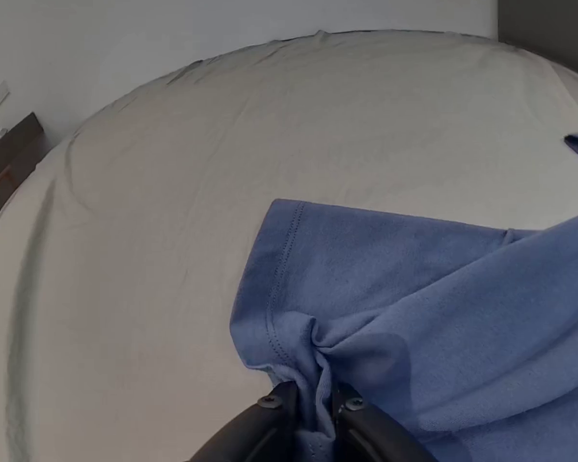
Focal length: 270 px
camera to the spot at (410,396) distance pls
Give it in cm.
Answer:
The depth is 9.0 centimetres.
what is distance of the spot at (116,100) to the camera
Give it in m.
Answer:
The depth is 1.010 metres.
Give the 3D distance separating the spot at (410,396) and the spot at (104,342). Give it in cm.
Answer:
That's roughly 17.7 centimetres.
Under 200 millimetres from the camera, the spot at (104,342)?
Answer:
Yes.
